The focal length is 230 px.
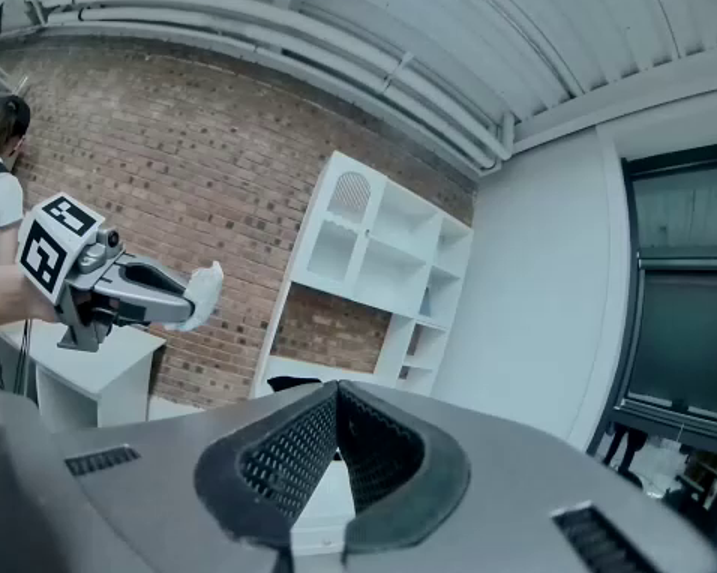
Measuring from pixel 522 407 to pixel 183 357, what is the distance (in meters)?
1.923

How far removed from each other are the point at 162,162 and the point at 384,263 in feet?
4.784

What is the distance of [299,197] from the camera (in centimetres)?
124.1

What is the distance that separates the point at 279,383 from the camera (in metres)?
1.013

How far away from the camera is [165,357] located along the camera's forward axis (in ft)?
3.256

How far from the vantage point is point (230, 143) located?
103.9 centimetres

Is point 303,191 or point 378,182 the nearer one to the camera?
point 378,182

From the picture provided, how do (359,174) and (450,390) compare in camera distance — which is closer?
(359,174)

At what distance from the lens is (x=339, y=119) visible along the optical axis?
4.250 ft

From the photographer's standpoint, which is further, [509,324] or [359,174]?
[509,324]

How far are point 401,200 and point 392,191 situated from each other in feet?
0.322

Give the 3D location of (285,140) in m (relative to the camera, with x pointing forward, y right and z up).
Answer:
(1.171, -0.431, 0.886)

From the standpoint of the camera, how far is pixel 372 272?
1.391 metres

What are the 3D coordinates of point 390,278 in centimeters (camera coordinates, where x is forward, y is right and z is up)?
(144.9, 20.8, 5.2)

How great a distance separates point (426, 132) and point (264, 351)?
1.739 meters

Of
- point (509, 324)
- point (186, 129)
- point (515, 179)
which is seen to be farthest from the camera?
point (515, 179)

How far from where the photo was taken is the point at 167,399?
0.997m

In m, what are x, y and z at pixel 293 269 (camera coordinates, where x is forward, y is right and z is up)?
(0.946, -0.281, 0.073)

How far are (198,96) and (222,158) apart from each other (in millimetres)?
480

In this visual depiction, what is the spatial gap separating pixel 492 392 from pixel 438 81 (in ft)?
7.045

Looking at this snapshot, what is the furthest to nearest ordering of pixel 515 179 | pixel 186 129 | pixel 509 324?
1. pixel 515 179
2. pixel 509 324
3. pixel 186 129

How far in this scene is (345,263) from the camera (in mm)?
1066

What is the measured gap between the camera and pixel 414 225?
1467mm
